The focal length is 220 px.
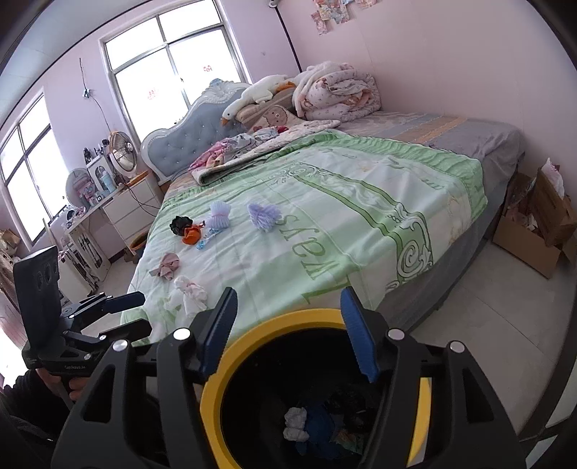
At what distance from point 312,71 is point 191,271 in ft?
5.771

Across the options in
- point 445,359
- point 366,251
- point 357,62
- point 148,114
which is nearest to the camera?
point 445,359

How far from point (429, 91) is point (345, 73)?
0.635 m

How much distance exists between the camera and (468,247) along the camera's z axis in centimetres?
51.5

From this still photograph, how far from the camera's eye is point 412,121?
1.045 metres

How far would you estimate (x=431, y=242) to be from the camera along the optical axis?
1.241 ft

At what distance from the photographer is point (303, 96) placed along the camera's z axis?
4.939 feet

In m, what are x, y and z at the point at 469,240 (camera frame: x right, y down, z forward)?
(0.533, 0.018, 0.498)

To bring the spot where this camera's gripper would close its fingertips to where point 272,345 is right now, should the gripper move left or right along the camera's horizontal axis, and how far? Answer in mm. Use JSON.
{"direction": "left", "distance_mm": 26}

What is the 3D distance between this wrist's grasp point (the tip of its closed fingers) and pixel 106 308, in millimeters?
237

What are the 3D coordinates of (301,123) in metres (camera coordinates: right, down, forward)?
(0.088, -0.863, 1.572)

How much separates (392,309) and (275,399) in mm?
297

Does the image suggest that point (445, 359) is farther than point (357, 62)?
No

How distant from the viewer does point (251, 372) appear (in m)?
0.283

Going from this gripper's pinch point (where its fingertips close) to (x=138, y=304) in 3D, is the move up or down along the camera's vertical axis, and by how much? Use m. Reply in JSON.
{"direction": "down", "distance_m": 0.050}

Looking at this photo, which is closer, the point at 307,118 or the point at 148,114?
the point at 307,118

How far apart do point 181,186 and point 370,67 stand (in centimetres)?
174.2

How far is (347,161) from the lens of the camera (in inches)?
28.11

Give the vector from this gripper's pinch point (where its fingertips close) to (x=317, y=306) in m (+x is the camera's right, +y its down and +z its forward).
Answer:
(0.039, 0.071, 0.188)

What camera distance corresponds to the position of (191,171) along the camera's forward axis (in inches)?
57.40

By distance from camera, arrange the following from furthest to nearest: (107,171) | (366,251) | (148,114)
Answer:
(148,114)
(107,171)
(366,251)

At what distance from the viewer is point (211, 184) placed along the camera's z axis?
1029 mm

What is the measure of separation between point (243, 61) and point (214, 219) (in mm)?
2404

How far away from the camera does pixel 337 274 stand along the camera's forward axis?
12.90 inches

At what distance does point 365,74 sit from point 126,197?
7.897ft

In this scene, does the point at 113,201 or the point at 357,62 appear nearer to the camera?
the point at 357,62

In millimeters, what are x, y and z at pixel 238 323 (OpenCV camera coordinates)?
(-77, 135, 309)
